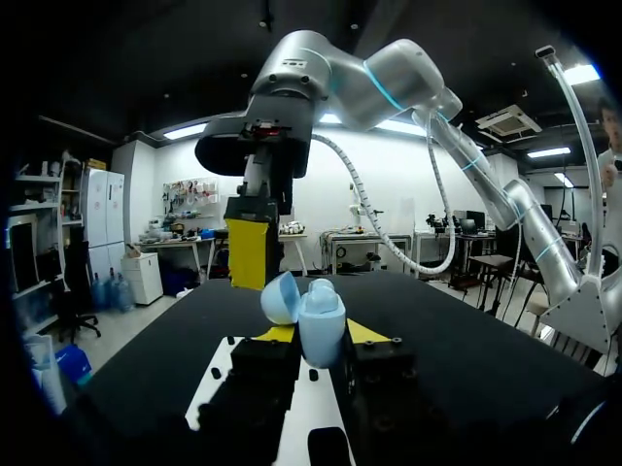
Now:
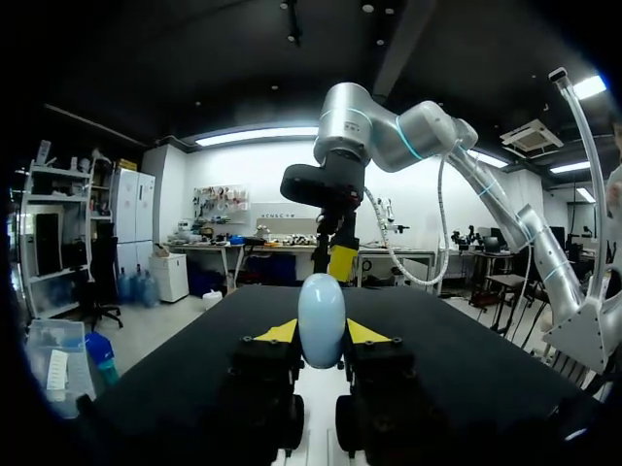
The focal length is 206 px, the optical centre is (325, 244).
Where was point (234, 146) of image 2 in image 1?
hidden
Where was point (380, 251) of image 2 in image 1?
[354, 237]
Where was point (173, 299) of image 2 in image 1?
[148, 301]
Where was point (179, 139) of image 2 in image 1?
[147, 134]
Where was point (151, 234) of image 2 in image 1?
[122, 235]
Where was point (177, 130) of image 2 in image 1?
[145, 125]
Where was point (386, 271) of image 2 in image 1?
[361, 257]
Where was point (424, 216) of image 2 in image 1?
[398, 201]
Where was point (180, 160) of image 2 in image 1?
[149, 156]
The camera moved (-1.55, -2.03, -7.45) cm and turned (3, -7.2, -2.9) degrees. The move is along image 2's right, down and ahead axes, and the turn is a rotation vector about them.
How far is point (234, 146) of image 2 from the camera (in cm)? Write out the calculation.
Same point in image 1: hidden, so can't triangulate
Depth ≈ 309.6 cm
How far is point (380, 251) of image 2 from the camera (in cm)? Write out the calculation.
Same point in image 1: (354, 237)
Lens distortion: small
Corrected for the turn = (354, 237) rotated by (-3, 7.2, 2.9) degrees = (381, 250)
Parallax in x = 381 - 380 = 1 px, too small to triangulate
Depth ≈ 229.8 cm
